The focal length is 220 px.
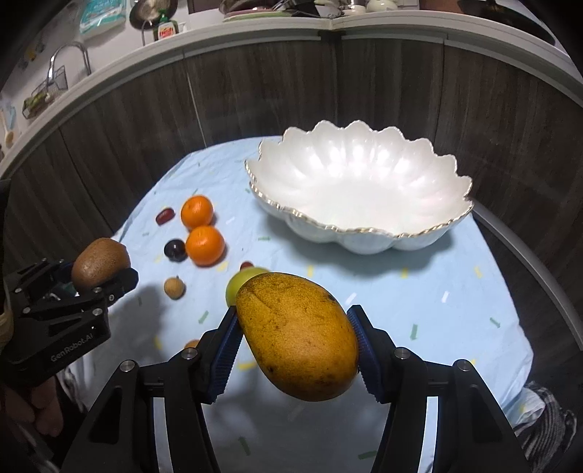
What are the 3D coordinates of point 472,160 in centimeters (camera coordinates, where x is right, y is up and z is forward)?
(36.1, 18.3, 32.2)

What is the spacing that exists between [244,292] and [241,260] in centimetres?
13.7

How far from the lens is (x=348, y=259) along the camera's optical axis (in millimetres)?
230

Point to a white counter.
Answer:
(254, 32)

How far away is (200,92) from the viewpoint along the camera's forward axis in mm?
446

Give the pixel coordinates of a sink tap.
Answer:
(51, 66)

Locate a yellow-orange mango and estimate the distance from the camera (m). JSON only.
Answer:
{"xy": [297, 334], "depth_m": 0.087}

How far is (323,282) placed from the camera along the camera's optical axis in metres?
0.214

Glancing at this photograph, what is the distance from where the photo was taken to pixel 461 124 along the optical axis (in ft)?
0.995

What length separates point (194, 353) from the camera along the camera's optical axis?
0.073 m

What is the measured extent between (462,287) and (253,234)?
0.813 feet

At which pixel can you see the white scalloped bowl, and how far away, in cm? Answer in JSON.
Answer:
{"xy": [364, 181], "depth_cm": 32.2}

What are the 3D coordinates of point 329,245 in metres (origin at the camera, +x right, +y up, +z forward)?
(0.038, 0.006, 0.246)

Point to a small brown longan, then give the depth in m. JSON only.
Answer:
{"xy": [173, 287], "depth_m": 0.205}

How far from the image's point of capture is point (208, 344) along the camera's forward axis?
0.267 feet

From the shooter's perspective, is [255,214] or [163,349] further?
[255,214]

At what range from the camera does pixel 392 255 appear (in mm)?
225

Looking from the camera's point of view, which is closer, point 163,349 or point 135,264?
point 163,349

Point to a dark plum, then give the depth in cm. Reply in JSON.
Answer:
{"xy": [175, 249], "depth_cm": 23.9}

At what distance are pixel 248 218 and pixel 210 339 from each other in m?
0.224

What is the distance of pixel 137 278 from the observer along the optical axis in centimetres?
15.6

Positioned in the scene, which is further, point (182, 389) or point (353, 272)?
point (353, 272)

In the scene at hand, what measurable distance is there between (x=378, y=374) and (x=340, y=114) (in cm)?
78.1
